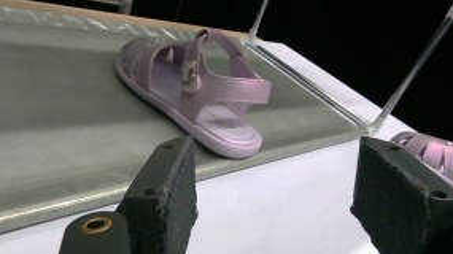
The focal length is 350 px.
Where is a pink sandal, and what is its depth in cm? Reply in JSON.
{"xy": [205, 99], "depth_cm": 25.3}
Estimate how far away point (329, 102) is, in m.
0.491
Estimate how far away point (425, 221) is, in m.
0.071
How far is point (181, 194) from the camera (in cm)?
8.4
